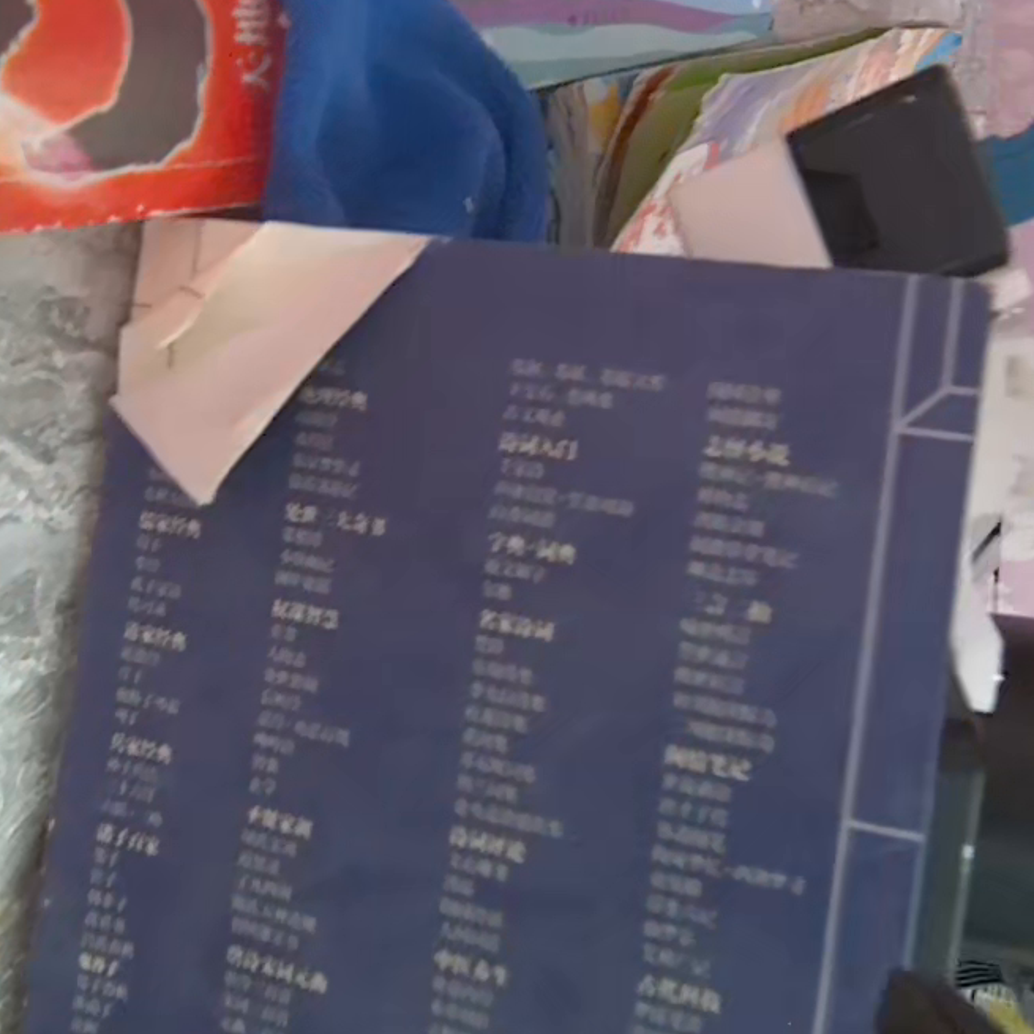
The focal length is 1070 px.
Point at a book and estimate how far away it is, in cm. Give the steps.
Position in the image: (499, 785)
Opposite edges: (55, 791), (919, 888)
Apparent size = sqrt((919 - 55)**2 + (888 - 791)**2) = 869 px
True size ~ 12.9 cm
Distance from the camera = focal length * true size / apparent size = 1070 * 12.9 / 869 = 15.9 cm
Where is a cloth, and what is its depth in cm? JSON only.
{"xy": [404, 120], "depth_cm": 19.5}
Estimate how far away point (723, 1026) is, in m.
0.14
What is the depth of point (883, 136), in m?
0.17
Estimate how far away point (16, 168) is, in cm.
14.9
